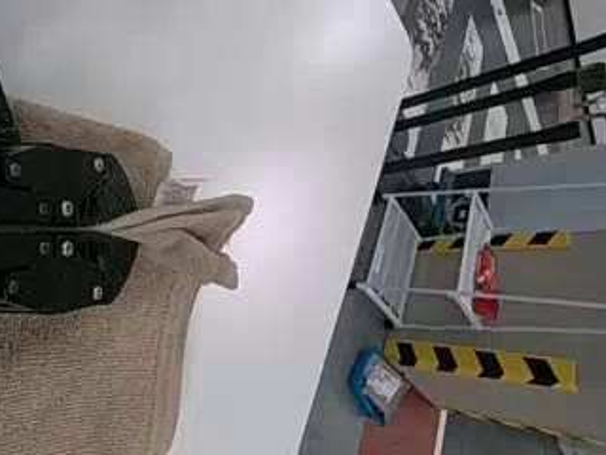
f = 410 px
Prompt: How far does the spot at pixel x=303, y=323 lie from the point of view of this shot? Reply in plain English.
Response: Somewhere near 38.8 centimetres.

Prompt: Which is the far one, the spot at pixel x=514, y=419 or the spot at pixel x=260, y=258? Reply in plain English.
Response: Probably the spot at pixel x=514, y=419.

Prompt: Could you tell me how far apart the spot at pixel x=303, y=323 and the spot at pixel x=237, y=334 really are? Reply in plain English.
Response: Roughly 8.2 centimetres in a straight line.

Prompt: distance camera the spot at pixel x=237, y=334
Reply in plain English.
Response: Somewhere near 32.6 centimetres.

Prompt: Which has the larger depth value, the spot at pixel x=455, y=74 or the spot at pixel x=230, y=25? Reply in plain English.
Response: The farther one is the spot at pixel x=455, y=74.

Prompt: From the camera, how far is the spot at pixel x=226, y=292? Reply in plain English.
Response: Its depth is about 32.0 centimetres.

